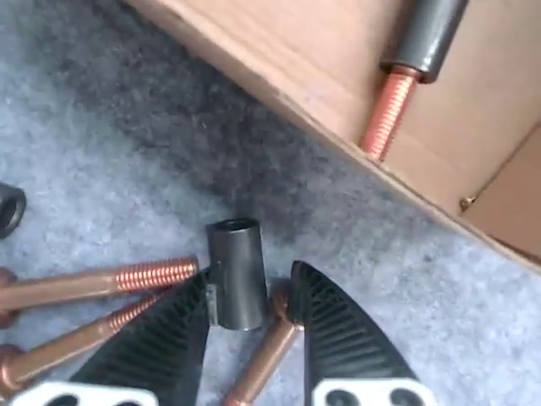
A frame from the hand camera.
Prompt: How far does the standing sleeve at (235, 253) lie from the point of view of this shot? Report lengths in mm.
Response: 109mm.

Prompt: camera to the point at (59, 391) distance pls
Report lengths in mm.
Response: 70mm.

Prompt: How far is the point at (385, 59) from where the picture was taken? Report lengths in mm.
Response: 115mm.

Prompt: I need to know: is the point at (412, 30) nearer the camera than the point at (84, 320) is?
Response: Yes.

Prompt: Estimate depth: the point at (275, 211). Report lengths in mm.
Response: 131mm.

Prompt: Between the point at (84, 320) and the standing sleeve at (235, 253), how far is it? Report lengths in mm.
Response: 70mm.

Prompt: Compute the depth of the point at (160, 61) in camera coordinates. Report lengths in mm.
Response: 120mm.

